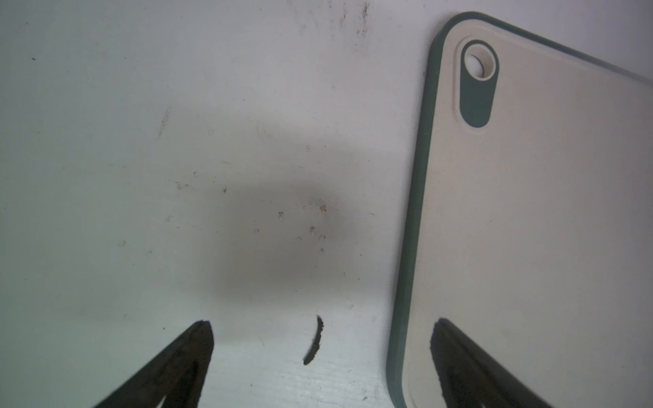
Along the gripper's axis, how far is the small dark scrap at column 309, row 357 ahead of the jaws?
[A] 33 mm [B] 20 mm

[B] 20 mm

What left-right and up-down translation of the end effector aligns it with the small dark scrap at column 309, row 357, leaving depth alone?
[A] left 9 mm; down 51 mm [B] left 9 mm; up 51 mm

[A] left 9 mm; down 51 mm

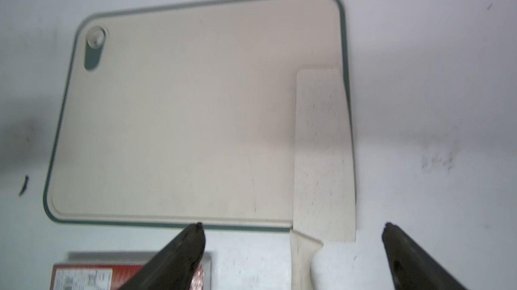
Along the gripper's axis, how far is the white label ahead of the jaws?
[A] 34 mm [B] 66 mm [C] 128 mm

[B] 66 mm

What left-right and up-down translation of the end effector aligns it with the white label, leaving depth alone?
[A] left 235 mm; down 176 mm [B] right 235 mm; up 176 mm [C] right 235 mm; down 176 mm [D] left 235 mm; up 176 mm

[A] left 235 mm; down 176 mm

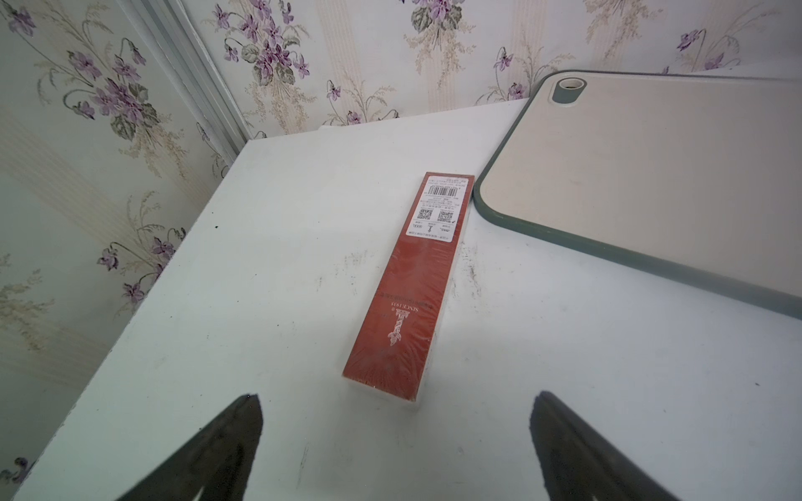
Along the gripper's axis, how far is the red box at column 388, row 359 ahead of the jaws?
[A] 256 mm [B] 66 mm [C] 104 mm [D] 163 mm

[B] 66 mm

